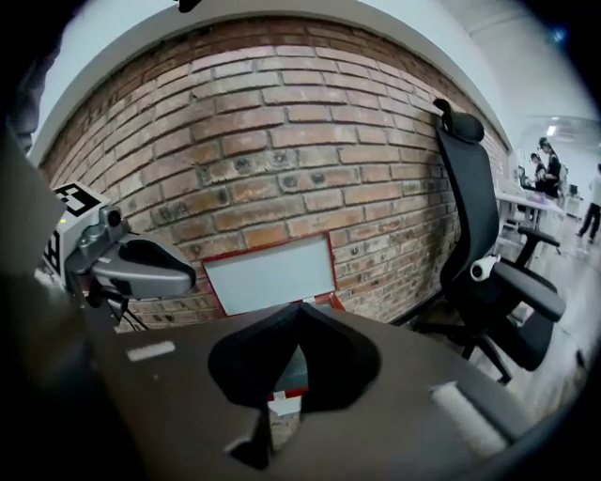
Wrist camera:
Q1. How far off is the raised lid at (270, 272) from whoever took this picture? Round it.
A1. 40 centimeters

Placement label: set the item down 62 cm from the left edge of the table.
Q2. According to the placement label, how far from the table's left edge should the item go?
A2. The label says the item should go 62 cm from the left edge of the table.

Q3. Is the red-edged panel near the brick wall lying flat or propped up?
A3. Propped up

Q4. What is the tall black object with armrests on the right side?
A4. An office chair

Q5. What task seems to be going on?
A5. A gripper is being held over a dark table, but the exact task isn't clear.

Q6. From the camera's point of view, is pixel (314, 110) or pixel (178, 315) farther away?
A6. Pixel (178, 315)

